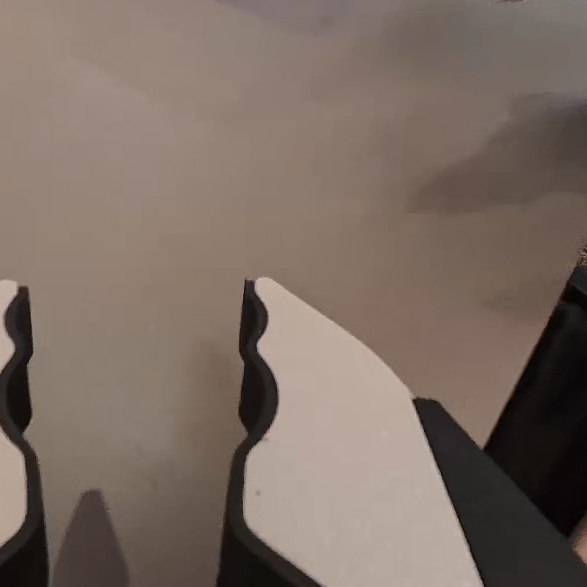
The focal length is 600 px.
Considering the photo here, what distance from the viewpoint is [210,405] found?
0.19 m

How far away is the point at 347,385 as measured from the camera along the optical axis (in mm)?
99

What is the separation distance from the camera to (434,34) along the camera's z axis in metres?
0.32

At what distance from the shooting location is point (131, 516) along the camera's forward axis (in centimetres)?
16.3

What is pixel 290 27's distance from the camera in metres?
0.32

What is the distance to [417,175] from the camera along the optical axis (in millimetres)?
260

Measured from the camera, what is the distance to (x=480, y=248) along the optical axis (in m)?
0.24

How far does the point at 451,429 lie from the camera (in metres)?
0.09
